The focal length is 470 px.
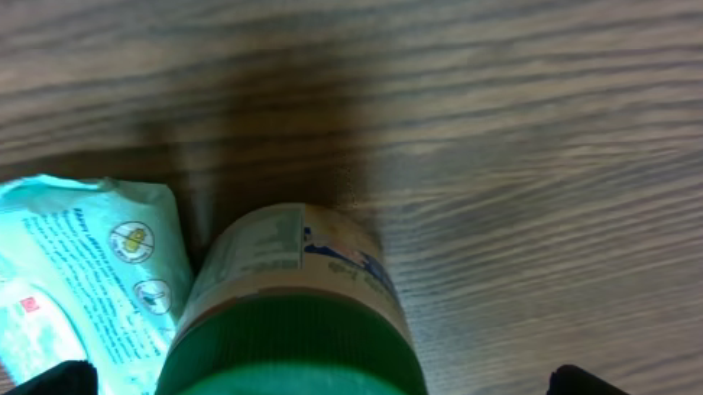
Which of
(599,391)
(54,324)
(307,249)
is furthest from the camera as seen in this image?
(54,324)

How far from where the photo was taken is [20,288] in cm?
13.6

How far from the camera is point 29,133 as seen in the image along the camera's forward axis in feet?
0.475

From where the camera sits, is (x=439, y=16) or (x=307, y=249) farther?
(x=439, y=16)

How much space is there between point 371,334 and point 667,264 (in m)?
0.147

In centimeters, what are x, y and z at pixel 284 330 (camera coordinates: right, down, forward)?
(-1.3, 2.7, 9.2)

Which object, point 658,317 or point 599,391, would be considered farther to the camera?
point 658,317

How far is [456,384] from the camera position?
0.644 feet

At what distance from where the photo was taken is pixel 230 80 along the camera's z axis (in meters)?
0.146

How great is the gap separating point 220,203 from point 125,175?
0.107ft

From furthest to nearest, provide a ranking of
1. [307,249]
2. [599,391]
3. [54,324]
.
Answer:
1. [54,324]
2. [307,249]
3. [599,391]

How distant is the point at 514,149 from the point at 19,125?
0.533 feet

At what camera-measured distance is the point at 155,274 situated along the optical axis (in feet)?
0.450

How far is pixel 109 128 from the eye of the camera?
0.482 ft

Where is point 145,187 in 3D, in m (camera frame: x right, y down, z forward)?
(-0.064, -0.003, 0.143)

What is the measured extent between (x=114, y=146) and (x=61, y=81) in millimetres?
25

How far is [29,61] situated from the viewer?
0.452 ft

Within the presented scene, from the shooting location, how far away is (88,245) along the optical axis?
0.425 feet

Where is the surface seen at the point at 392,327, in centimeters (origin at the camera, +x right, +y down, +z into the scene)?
(0.9, 3.0, 10.7)

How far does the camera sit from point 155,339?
0.487 ft

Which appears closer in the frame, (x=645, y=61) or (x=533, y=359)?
(x=645, y=61)

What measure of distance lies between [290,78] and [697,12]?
0.425 feet

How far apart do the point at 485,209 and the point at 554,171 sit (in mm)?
27
